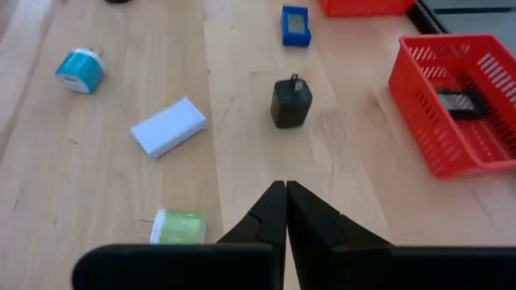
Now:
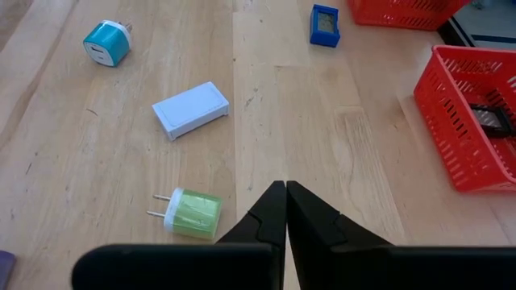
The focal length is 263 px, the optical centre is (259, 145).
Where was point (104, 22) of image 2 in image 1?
[75, 51]
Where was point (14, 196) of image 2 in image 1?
[4, 235]
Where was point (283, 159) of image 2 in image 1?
[264, 167]
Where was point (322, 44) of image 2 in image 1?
[294, 45]
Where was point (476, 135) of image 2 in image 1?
[446, 124]
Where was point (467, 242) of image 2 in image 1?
[448, 227]
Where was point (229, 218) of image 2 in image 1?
[215, 232]
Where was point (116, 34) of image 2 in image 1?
[88, 61]
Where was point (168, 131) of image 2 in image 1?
[149, 153]
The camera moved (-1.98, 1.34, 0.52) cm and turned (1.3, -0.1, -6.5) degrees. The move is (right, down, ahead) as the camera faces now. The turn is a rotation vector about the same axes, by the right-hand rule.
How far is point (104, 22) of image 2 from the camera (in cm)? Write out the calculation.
In image 1: (75, 51)
Lens distortion: small
Corrected for the turn = (75, 51) rotated by (-1.3, 0.1, 6.5) degrees = (89, 38)
Parallax in y = 38 - 22 = 16 px
Pixels from centre = 38 - 145 = -107 px
Depth = (focal length × move down - pixels from centre × move ahead) / parallax = (263 × 1.34 - (-107) × 0.52) / 16 = (352.42 - (-55.64)) / 16 = 408.06 / 16 = 25.5 cm
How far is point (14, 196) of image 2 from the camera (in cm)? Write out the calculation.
In image 1: (4, 235)
Lens distortion: small
Corrected for the turn = (4, 235) rotated by (-1.3, 0.1, 6.5) degrees = (-6, 212)
Parallax in x = -6 - 14 = -20 px
Pixels from centre = -6 - 259 = -265 px
Depth = (focal length × move right - pixels from centre × move ahead) / parallax = (263 × (-1.98) - (-265) × 0.52) / (-20) = (-520.74 - (-137.8)) / (-20) = -382.94 / (-20) = 19.1 cm
